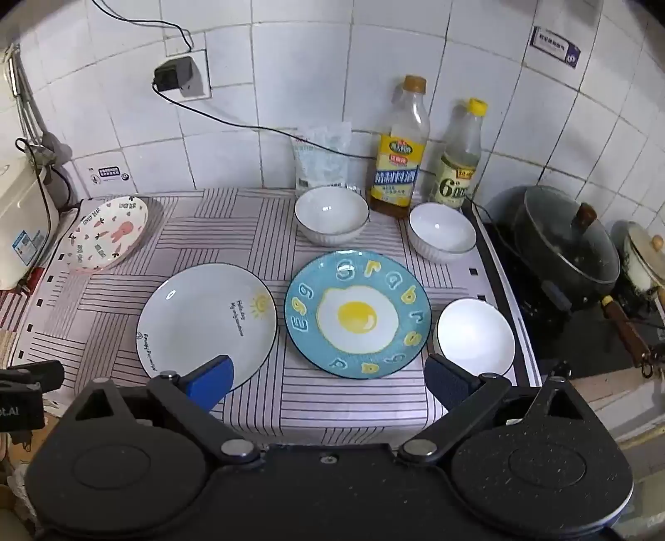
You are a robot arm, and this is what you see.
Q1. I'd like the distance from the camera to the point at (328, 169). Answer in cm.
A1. 51.0 cm or so.

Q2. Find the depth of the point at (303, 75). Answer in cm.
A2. It's roughly 41.4 cm from the lens.

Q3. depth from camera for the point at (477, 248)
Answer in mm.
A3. Around 531 mm.

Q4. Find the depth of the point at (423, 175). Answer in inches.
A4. 22.4 in or so.

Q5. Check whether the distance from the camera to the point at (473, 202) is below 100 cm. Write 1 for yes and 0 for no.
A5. 1

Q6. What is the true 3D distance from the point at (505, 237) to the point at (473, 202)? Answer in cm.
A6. About 10.5 cm.

